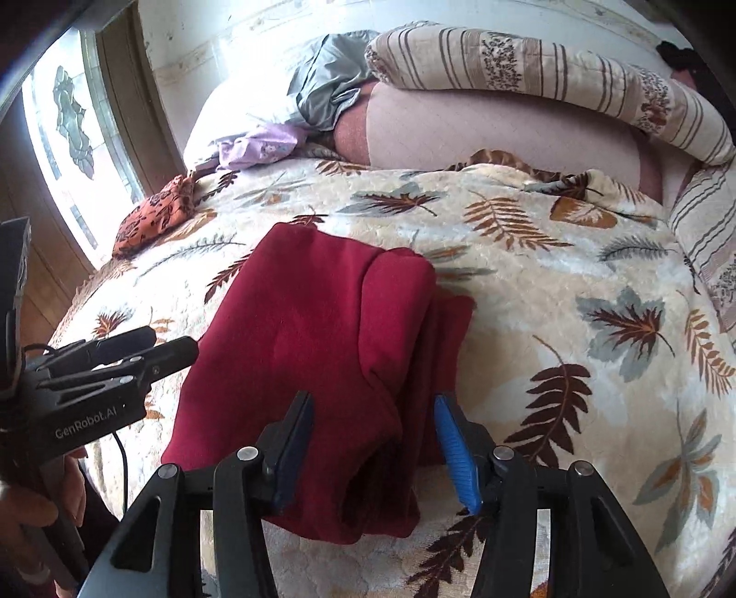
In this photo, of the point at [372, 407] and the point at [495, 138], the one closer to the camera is the point at [372, 407].
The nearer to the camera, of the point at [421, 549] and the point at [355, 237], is the point at [421, 549].
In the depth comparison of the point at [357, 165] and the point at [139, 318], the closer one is the point at [139, 318].
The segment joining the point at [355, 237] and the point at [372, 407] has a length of 26.5 centimeters.
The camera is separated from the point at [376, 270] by 22.7 centimeters.
